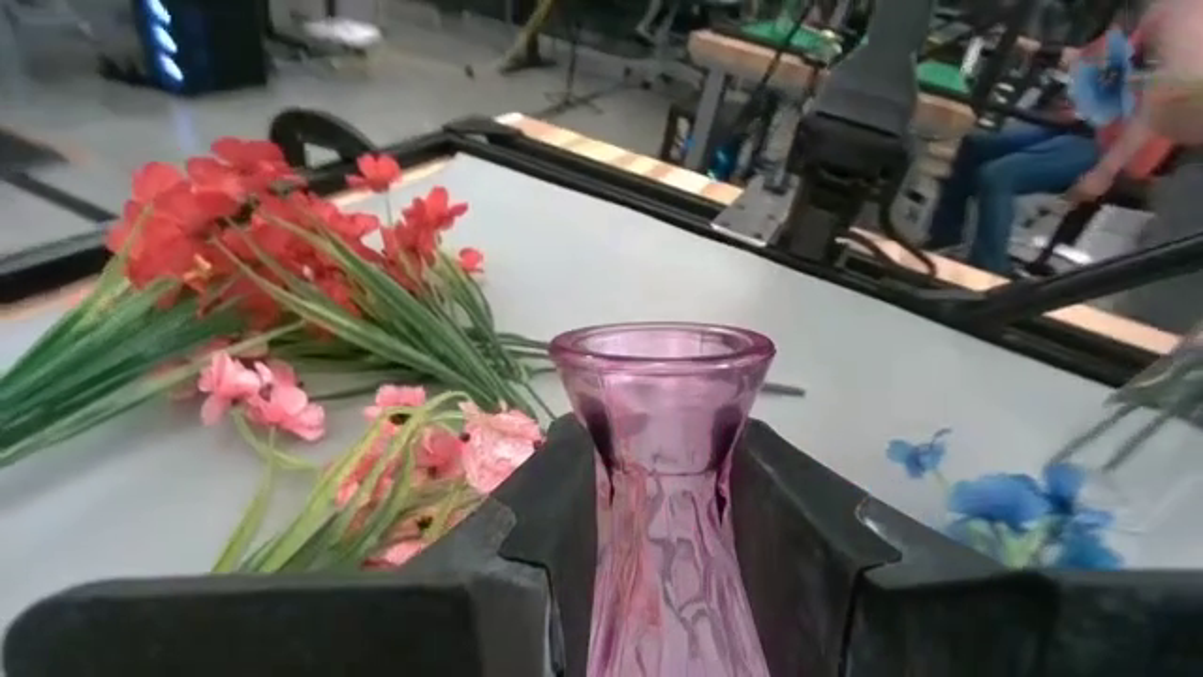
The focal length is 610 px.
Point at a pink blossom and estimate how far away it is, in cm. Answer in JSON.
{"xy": [232, 384], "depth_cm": 26.0}
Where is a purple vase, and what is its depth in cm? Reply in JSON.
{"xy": [662, 378], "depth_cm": 9.7}
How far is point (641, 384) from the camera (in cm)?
9.6
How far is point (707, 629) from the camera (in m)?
0.101
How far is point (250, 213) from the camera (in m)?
0.281
